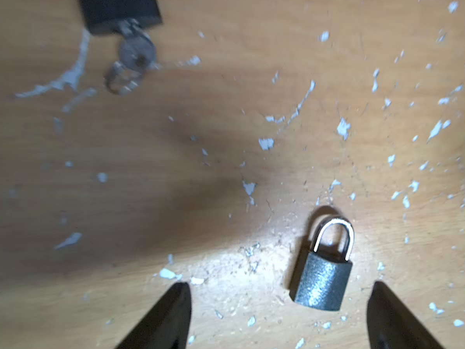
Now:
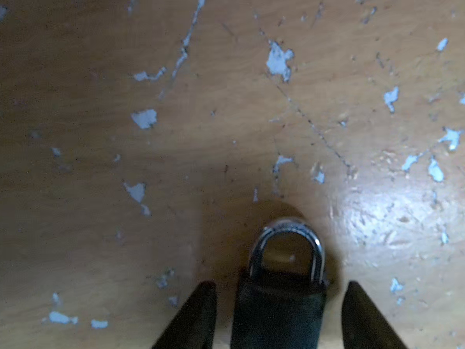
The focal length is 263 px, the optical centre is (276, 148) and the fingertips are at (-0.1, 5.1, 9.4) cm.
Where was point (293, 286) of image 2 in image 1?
[334, 259]
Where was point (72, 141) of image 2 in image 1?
[217, 147]
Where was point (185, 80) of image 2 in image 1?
[294, 126]
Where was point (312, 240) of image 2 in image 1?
[349, 230]
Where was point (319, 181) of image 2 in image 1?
[351, 198]
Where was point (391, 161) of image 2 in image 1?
[387, 193]
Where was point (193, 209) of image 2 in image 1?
[281, 204]
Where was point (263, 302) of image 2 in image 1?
[321, 265]
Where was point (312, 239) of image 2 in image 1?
[349, 230]
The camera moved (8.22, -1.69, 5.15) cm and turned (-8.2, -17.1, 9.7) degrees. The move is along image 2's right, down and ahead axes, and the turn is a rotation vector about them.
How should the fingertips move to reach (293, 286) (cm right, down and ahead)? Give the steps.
Match in image 1: (334, 259)
Lens distortion: small
Without the rotation = (334, 259) rotated by (8.2, 17.1, -9.7) degrees = (437, 209)
Parallax in x = 437 − 293 = 144 px
Pixels from centre = 437 − 276 = 161 px
Depth = (focal length × move right − pixels from centre × move ahead) / parallax = (263 × 8.22 − 161 × 5.15) / 144 = (2161.86 − 829.15) / 144 = 1332.71 / 144 = 9.3 cm
Right of the camera ≈ 0.6 cm
Down from the camera ≈ 4.5 cm
Offset = (right, down, depth) − fingertips = (0.6, 4.5, 9.3) − (-0.1, 5.1, 9.4) = (0.7, -0.6, -0.1) cm
Would closing now pinch that exact spot? yes
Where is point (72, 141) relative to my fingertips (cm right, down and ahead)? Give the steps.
Match in image 1: (217, 147)
Lens distortion: small
Without the rotation = (217, 147) rotated by (8.2, 17.1, -9.7) degrees = (294, 113)
Parallax in x = 294 − 72 = 222 px
Pixels from centre = 294 − 276 = 18 px
Depth = (focal length × move right − pixels from centre × move ahead) / parallax = (263 × 8.22 − 18 × 5.15) / 222 = (2161.86 − 92.7) / 222 = 2069.16 / 222 = 9.3 cm
Right of the camera = (x − centre x) × depth / focal length = (72 − 276) × 9.3 / 263 = -7.2 cm
Down from the camera = (y − centre y) × depth / focal length = (141 − 148) × 9.3 / 263 = -0.2 cm
Offset = (right, down, depth) − fingertips = (-7.2, -0.2, 9.3) − (-0.1, 5.1, 9.4) = (-7.1, -5.3, -0.1) cm
Would closing now pinch that exact spot? no
